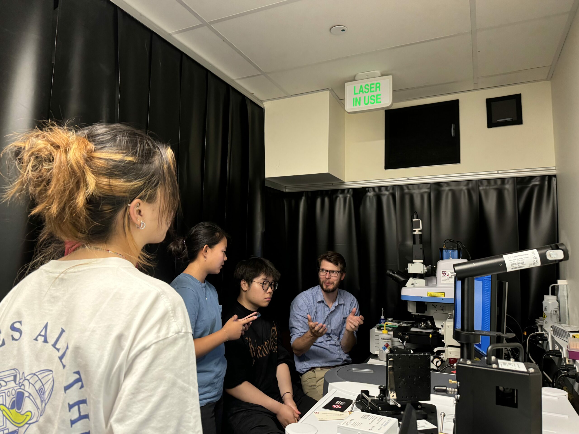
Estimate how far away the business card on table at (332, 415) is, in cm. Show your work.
Edges: (313, 412), (349, 414)
True size ≈ 12.8 cm
Size in the image = sqrt((349 - 313)^2 + (414 - 412)^2) = 36 px
Focal length ≈ 380 px
Depth = focal length * true size / size in the image = 380 * 12.8 / 36 = 135.1 cm
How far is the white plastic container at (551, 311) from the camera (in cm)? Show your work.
Edges: (550, 295), (550, 324)
True size ≈ 18.7 cm
Size in the image = 324 - 295 = 29 px
Depth = focal length * true size / size in the image = 380 * 18.7 / 29 = 245.0 cm
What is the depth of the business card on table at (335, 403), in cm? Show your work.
Edges: (322, 407), (352, 400)
True size ≈ 11.8 cm
Size in the image = sqrt((352 - 322)^2 + (407 - 400)^2) = 31 px
Depth = focal length * true size / size in the image = 380 * 11.8 / 31 = 144.6 cm
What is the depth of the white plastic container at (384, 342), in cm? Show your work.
Edges: (385, 329), (383, 361)
True size ≈ 19.7 cm
Size in the image = sqrt((385 - 383)^2 + (361 - 329)^2) = 32 px
Depth = focal length * true size / size in the image = 380 * 19.7 / 32 = 233.9 cm
